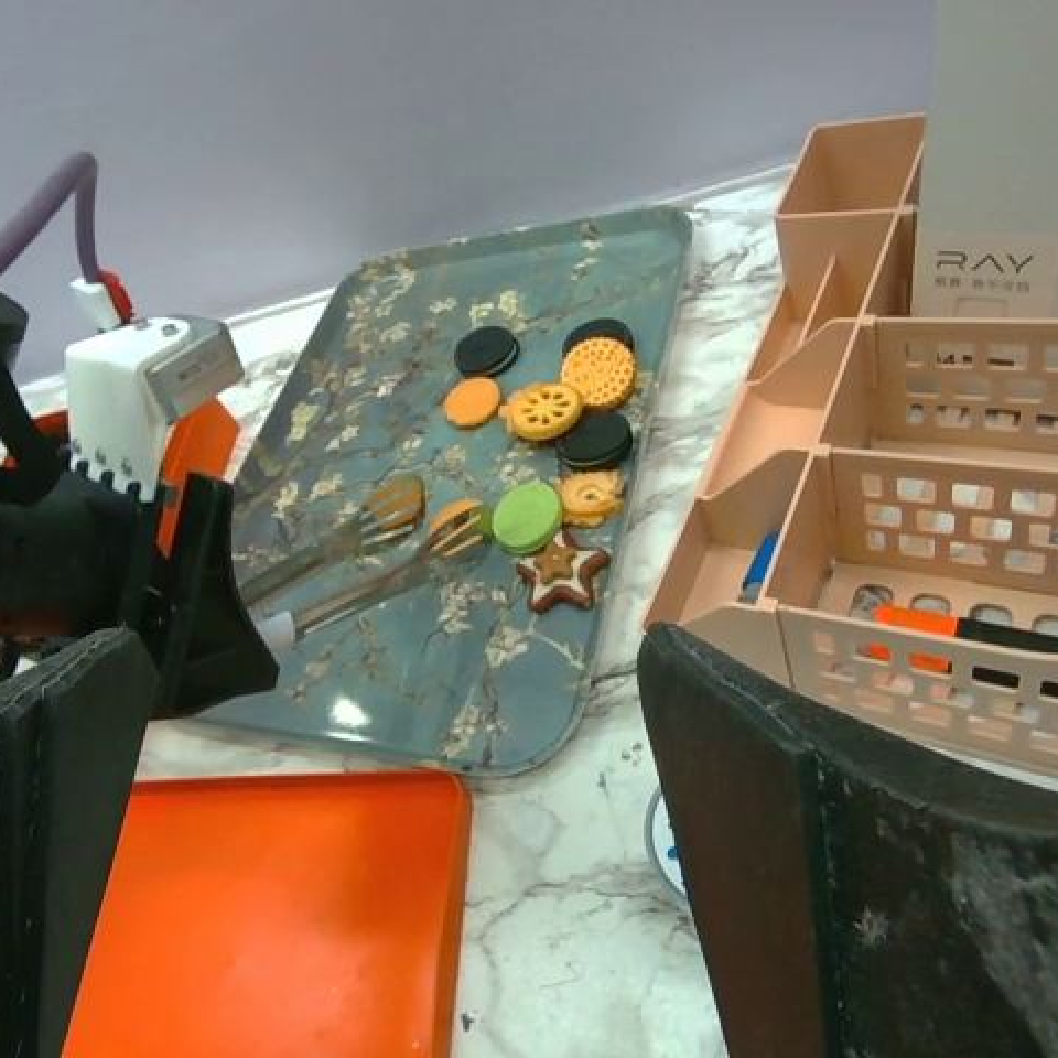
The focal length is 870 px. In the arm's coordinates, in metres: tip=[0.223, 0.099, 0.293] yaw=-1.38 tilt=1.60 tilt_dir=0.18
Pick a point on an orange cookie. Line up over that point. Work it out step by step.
Orange cookie: at (600, 364)
Spot straight below the gripper: (699, 1013)
Offset right in the image ≈ 0.023 m (as if seen from straight overhead; perspective puts the point's pixel left of the landing spot)
Offset up in the image ≈ 0.361 m
Image right, in the arm's axes = (cos(yaw), sin(yaw)) = (cos(-1.38), sin(-1.38)) = (0.190, -0.982)
Image up, in the arm's axes = (-sin(yaw), cos(yaw)) = (0.982, 0.190)
Move = offset right * image right + offset up * image up = 0.023 * (0.190, -0.982) + 0.361 * (0.982, 0.190) = (0.359, 0.046) m
New position = tip + move = (0.223, 0.099) + (0.359, 0.046) = (0.582, 0.145) m
Length of the move = sqrt(0.359^2 + 0.046^2) = 0.362 m
Lined up already (within 0.02 m)? 0.362 >= 0.02, so no
